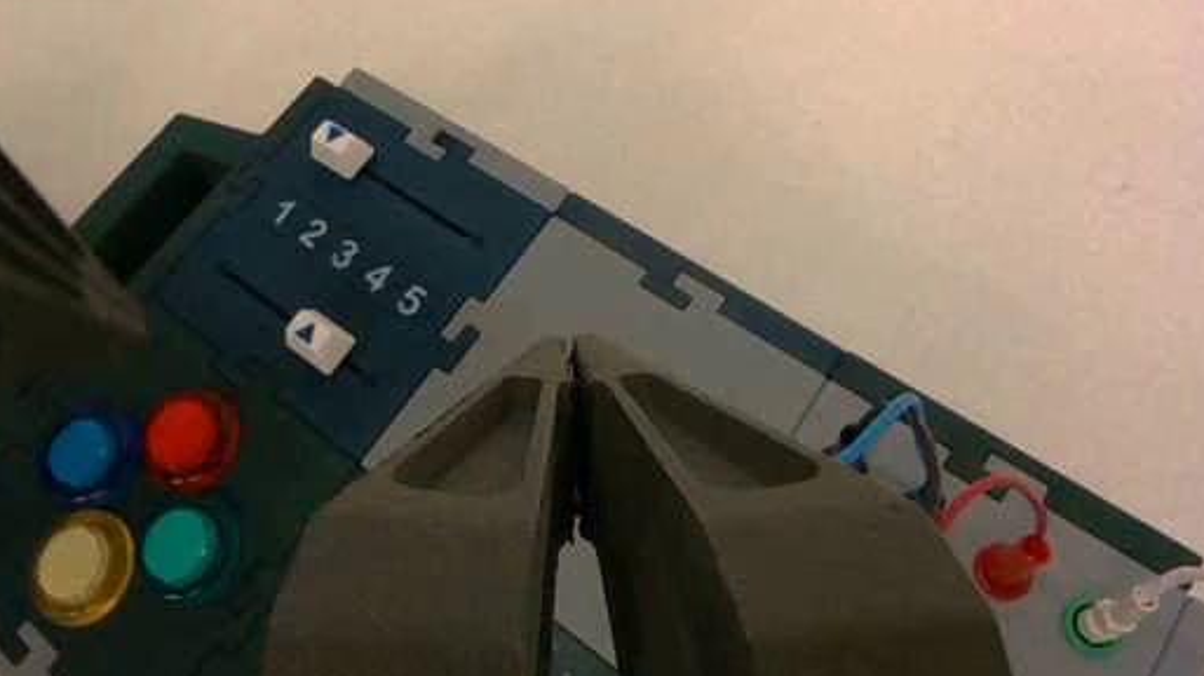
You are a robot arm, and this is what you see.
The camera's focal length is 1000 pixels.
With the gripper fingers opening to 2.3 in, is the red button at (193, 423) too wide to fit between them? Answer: no
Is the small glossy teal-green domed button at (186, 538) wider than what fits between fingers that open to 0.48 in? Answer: yes
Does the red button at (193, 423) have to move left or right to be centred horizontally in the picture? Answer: right
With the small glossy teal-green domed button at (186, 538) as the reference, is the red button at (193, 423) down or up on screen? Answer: up
